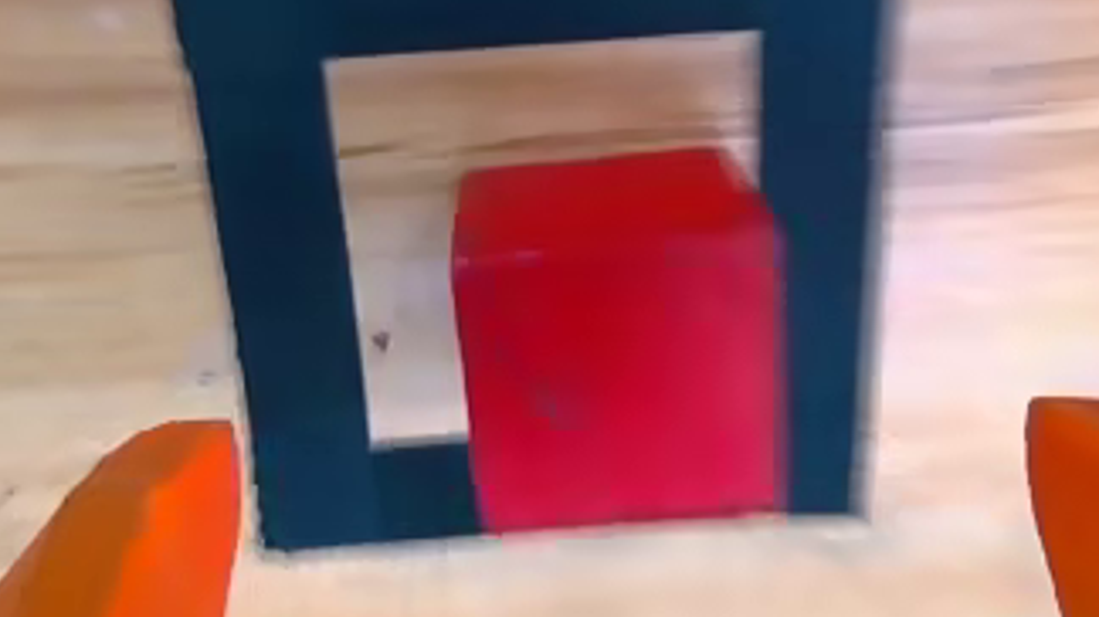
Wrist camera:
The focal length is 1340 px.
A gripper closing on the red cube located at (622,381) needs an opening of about 3.9cm.
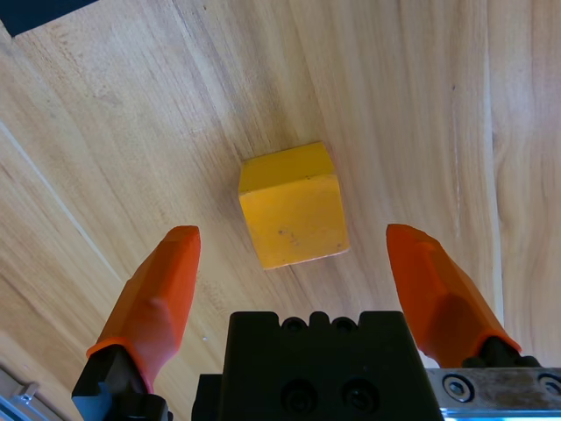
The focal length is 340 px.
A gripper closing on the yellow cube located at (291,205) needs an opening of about 4.0cm.
